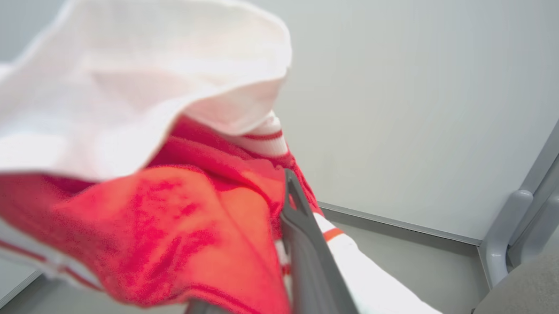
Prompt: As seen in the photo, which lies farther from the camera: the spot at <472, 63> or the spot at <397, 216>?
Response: spot at <397, 216>

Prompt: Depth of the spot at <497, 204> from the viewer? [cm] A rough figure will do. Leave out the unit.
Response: 58

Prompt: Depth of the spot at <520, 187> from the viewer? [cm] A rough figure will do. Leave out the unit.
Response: 54

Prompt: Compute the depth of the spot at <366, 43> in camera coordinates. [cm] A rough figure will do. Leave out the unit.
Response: 50

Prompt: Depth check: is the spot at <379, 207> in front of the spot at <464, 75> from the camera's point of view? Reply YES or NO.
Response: NO

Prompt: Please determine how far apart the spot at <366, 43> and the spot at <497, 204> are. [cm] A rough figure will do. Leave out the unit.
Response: 44

